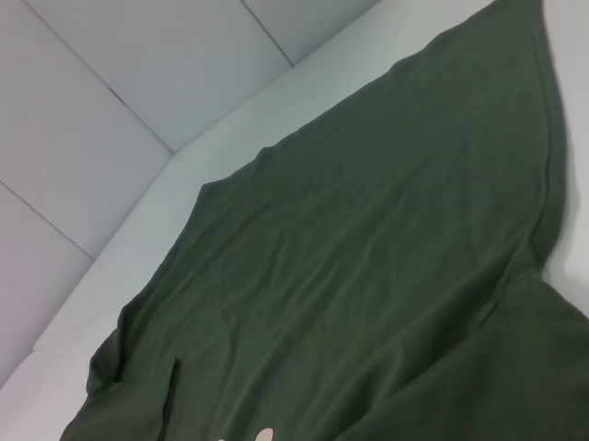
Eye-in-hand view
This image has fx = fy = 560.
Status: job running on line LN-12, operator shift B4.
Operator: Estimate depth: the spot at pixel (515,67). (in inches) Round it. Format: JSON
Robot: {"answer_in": 17}
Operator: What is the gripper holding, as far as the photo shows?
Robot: Nothing that can be seen
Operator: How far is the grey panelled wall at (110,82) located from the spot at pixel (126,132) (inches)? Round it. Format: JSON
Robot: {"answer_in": 4}
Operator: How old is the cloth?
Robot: Can't tell from the photo
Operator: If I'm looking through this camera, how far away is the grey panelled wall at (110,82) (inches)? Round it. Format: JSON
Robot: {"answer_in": 48}
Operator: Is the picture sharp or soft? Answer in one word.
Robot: Soft
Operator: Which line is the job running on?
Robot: The job is running on line LN-12.
